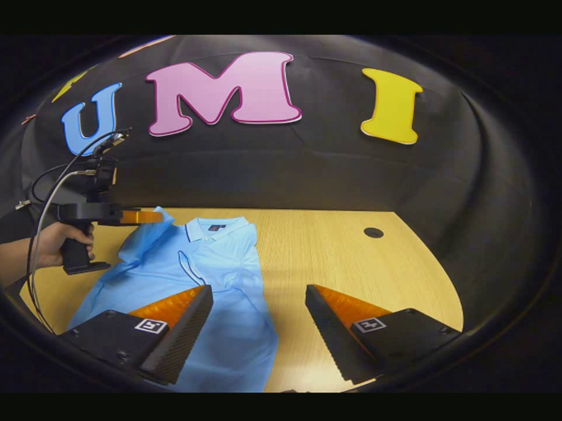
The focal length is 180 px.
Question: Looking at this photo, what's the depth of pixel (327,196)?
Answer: 53.3 centimeters.

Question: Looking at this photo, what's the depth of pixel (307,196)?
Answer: 53.2 centimeters.

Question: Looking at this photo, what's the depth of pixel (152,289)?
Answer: 24.0 centimeters.

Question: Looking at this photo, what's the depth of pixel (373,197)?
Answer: 52.8 centimeters.

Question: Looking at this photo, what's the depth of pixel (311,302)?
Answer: 12.2 centimeters.

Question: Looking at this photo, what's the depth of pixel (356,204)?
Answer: 55.3 centimeters.

